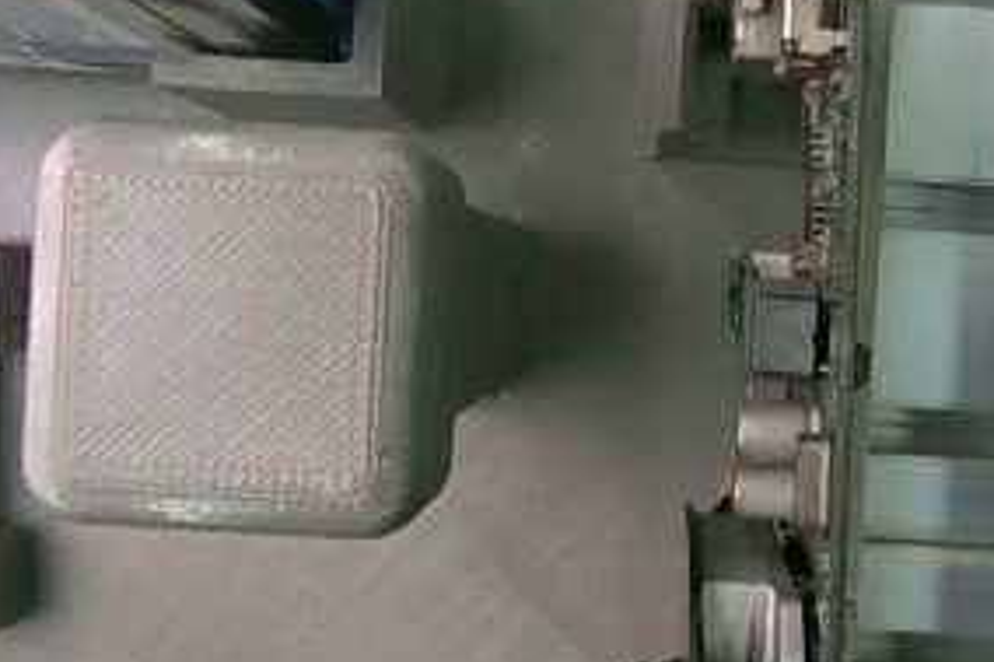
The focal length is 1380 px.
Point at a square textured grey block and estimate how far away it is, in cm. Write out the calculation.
Position in the image: (243, 331)
Endpoints: (31, 317), (461, 340)
Apparent span = √((461 − 31)² + (340 − 317)²) = 431 px
True span ≈ 3.0 cm
Depth = focal length × true span ÷ apparent span = 1380 × 3.0 ÷ 431 = 9.6 cm
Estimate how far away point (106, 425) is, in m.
0.094
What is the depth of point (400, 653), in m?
0.235
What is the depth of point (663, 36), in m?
0.228
